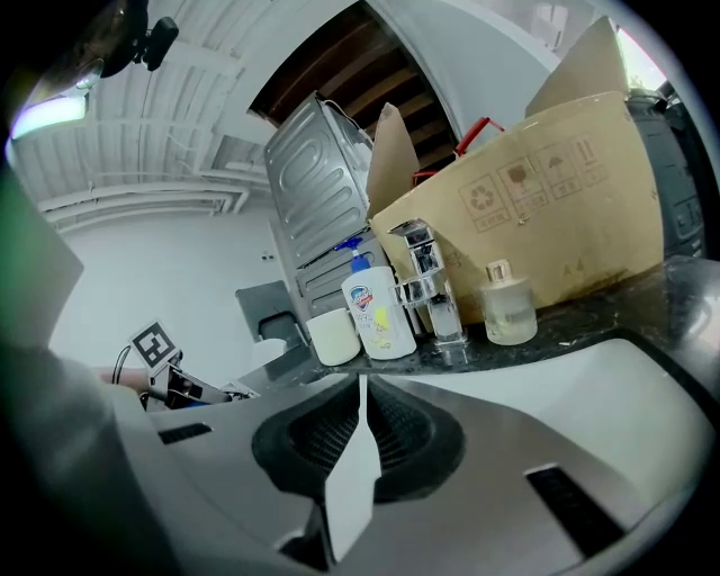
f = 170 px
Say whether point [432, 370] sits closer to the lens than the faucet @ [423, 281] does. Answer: Nope
